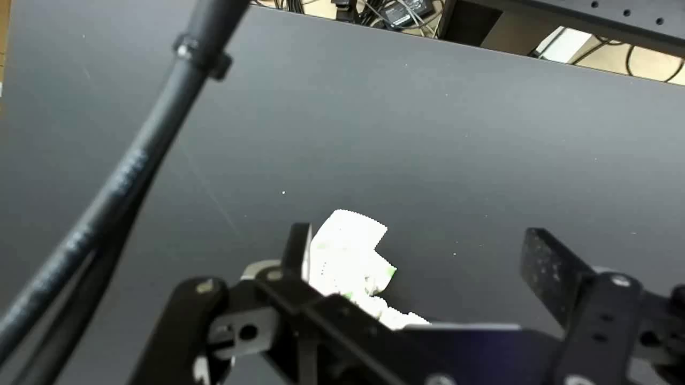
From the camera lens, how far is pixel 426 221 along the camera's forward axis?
424 mm

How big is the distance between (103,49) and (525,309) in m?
0.558

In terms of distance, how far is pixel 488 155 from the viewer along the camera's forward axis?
16.04 inches

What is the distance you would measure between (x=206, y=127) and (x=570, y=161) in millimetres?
391

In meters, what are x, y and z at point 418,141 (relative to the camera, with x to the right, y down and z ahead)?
(0.078, -0.056, 0.416)

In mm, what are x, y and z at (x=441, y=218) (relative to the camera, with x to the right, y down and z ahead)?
(104, 26, 421)

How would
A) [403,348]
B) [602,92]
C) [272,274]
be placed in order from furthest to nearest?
[602,92], [272,274], [403,348]

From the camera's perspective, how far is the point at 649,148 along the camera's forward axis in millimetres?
386

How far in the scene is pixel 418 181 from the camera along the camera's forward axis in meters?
0.420

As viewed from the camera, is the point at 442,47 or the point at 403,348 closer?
the point at 403,348

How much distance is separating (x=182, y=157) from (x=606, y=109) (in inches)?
17.81

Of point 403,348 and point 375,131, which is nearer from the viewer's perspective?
point 403,348

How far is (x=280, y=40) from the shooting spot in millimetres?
425

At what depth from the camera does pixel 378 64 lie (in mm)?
413

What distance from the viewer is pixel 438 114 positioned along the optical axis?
0.410 metres

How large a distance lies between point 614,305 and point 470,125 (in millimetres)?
331

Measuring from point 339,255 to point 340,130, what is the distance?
13.5cm

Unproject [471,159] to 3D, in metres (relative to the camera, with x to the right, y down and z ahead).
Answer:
(0.133, -0.037, 0.410)

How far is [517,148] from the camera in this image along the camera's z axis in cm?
40.3

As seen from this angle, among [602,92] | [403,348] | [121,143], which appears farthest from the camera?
[121,143]

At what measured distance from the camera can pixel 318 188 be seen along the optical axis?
1.433 feet

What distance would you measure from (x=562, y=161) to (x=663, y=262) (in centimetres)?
14.4

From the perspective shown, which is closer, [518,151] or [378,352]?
[378,352]
